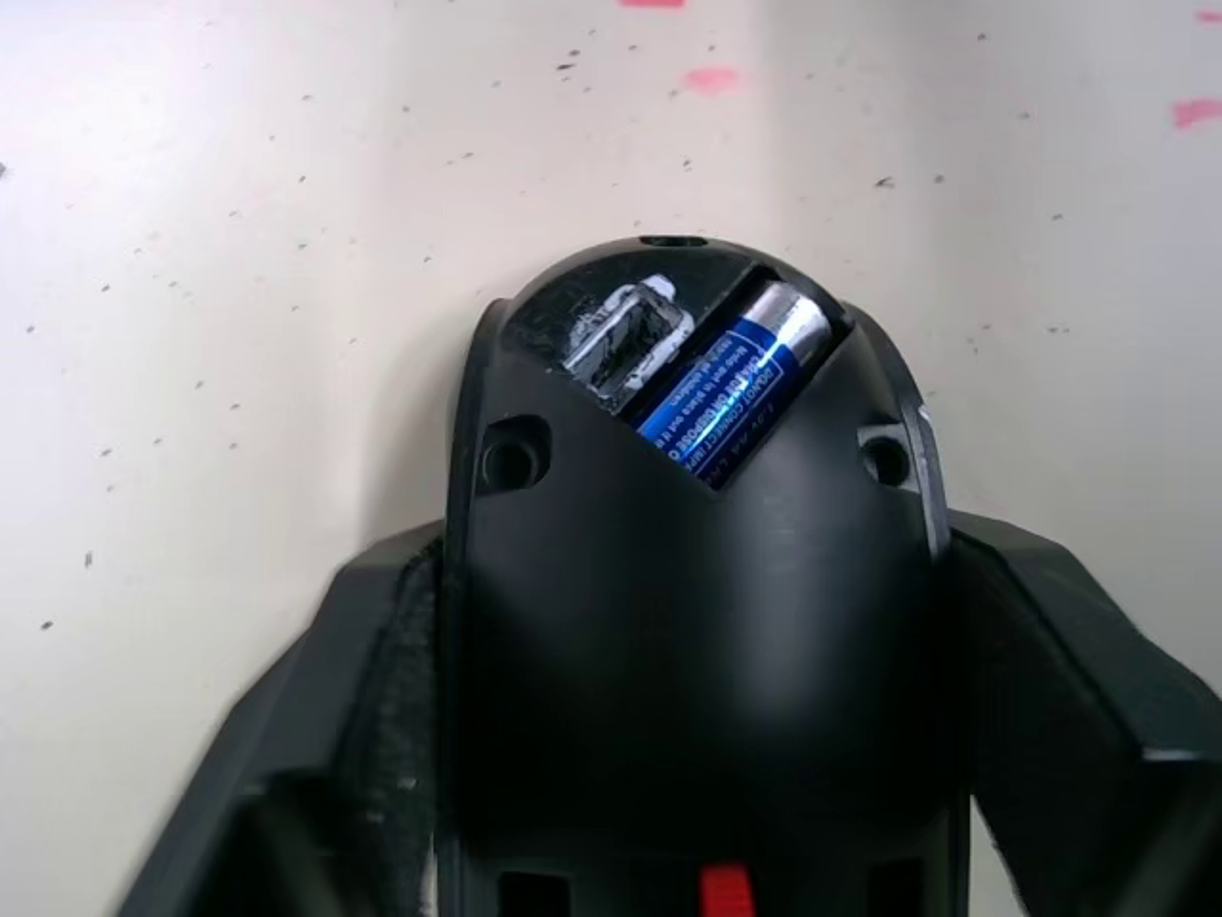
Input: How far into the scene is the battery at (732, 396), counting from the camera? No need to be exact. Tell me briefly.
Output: 87 millimetres.
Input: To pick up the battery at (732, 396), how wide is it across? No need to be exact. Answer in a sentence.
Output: That'd be about 12 millimetres.
